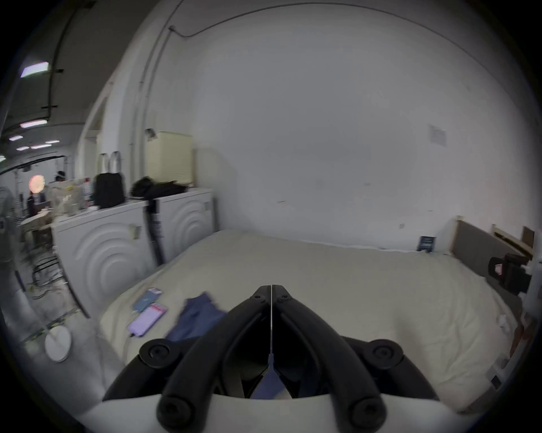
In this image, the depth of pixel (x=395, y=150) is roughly 866 millimeters.
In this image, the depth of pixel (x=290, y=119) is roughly 1113 millimeters.
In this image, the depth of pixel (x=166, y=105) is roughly 1433 millimeters.
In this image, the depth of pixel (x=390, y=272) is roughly 640 millimeters.
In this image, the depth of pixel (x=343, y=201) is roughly 1118 millimeters.
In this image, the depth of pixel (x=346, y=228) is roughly 1152 millimeters.
